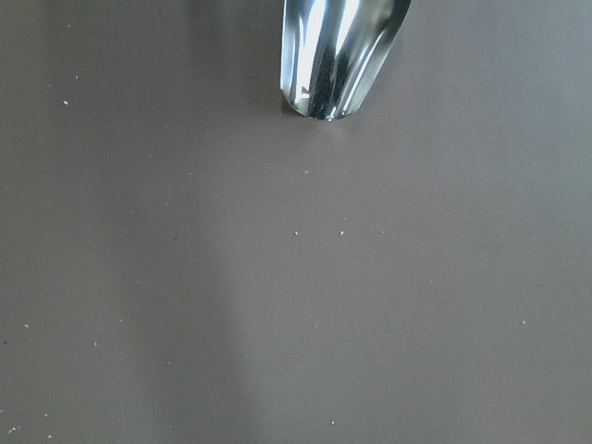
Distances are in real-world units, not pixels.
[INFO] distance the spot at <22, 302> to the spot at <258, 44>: 30.7 centimeters
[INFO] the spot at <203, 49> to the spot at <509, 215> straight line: 30.7 centimeters
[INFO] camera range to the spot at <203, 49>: 36.3 centimeters
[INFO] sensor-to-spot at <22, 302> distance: 37.9 centimeters
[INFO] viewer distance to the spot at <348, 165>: 37.8 centimeters
